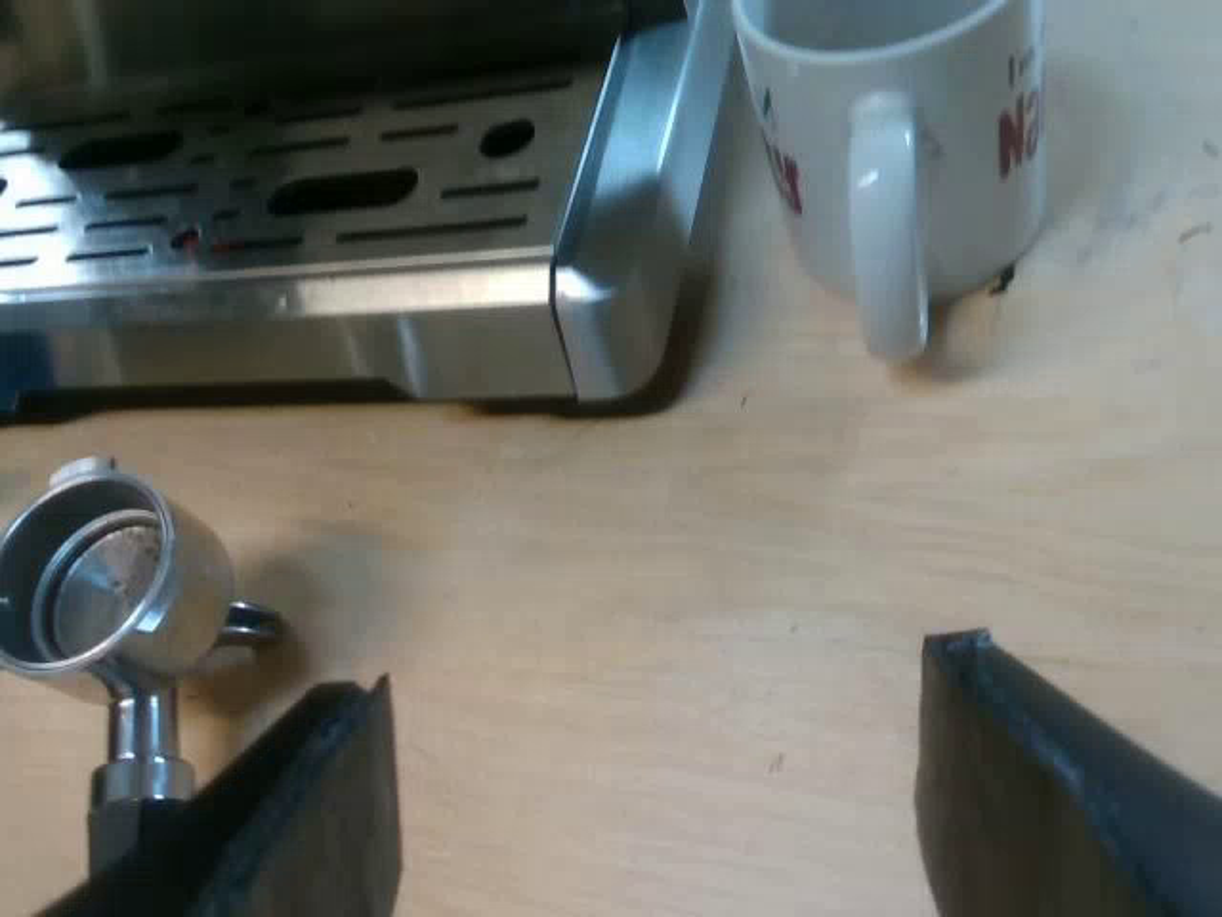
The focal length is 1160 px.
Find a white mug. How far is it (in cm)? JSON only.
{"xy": [898, 106], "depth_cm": 30.0}
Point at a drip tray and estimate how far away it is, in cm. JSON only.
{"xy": [440, 239], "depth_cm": 36.1}
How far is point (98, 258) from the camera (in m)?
0.408
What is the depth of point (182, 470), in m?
0.420
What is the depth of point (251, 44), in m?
0.442
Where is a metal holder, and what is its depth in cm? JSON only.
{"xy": [117, 581], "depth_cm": 33.4}
